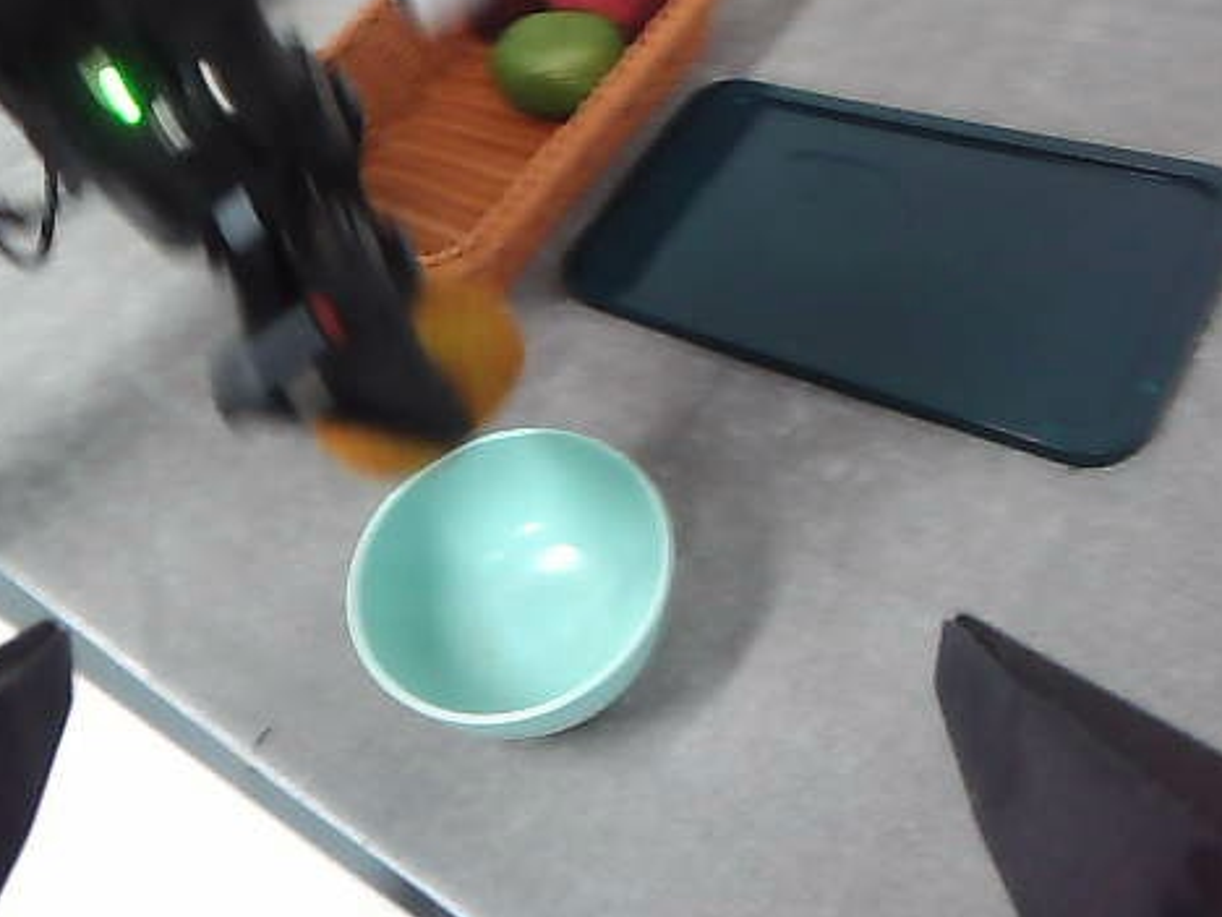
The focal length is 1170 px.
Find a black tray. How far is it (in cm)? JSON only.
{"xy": [996, 283], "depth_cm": 50.3}
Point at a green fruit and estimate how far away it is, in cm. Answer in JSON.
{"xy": [554, 56], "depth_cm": 59.8}
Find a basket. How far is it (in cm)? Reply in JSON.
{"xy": [473, 178], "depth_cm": 63.3}
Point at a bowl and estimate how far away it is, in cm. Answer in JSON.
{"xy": [510, 573], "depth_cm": 47.4}
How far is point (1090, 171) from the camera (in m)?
0.526
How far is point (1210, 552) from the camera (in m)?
0.411
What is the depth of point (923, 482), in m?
0.460
